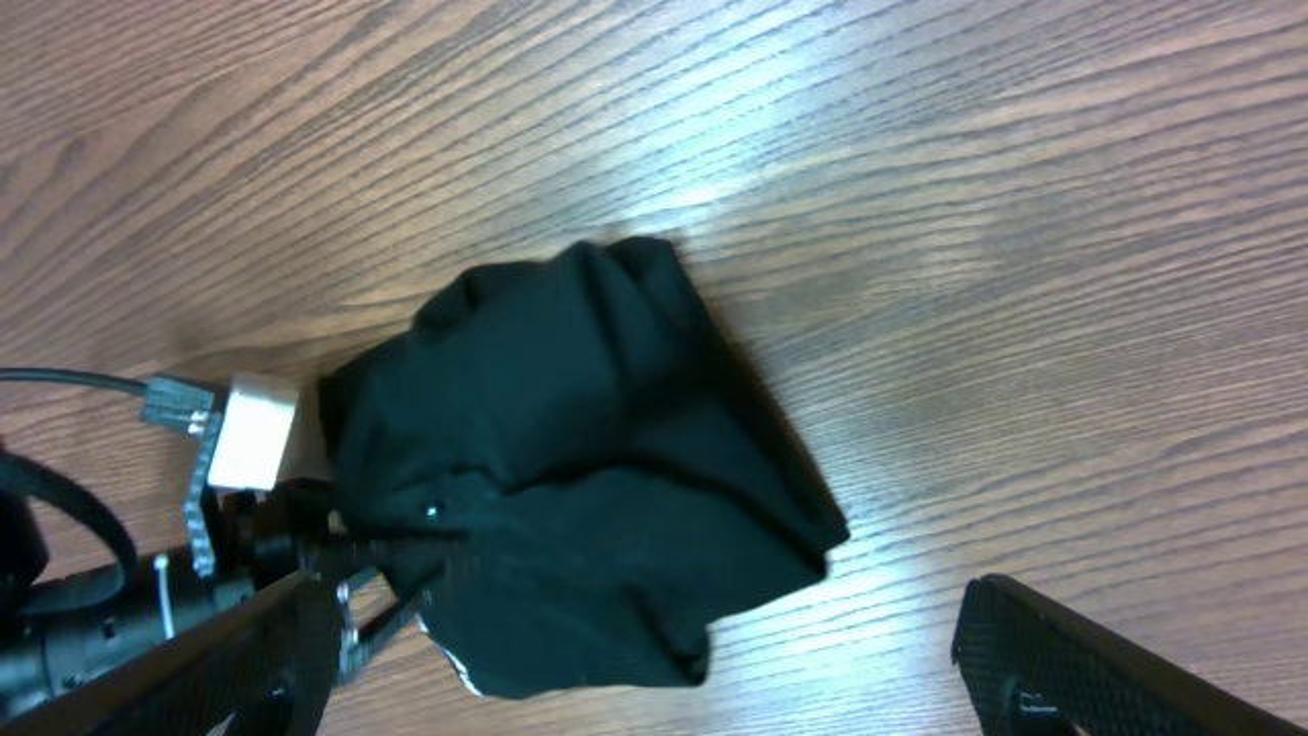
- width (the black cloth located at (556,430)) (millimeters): 188
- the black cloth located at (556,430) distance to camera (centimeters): 30.4
